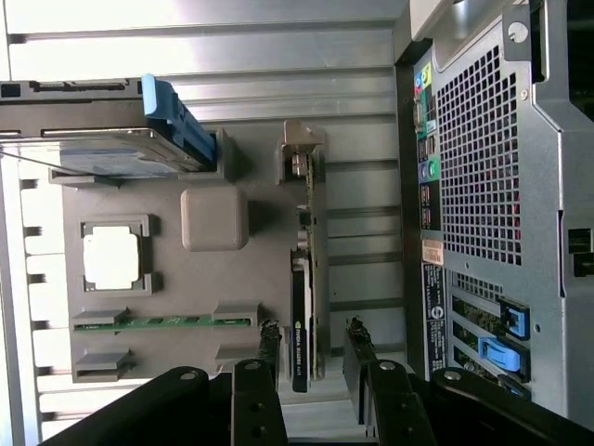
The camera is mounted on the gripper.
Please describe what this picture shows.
A black two-jawed gripper is positioned over a grey holder containing computer components, with a metal computer case standing to the right on a ridged metallic surface.
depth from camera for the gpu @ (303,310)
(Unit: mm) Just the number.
235
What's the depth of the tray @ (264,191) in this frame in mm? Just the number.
310
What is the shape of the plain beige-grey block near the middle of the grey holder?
The block is roughly square with rounded corners.
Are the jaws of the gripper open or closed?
The jaws of the gripper are open, with a gap between them.
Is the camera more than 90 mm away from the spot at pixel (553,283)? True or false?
true
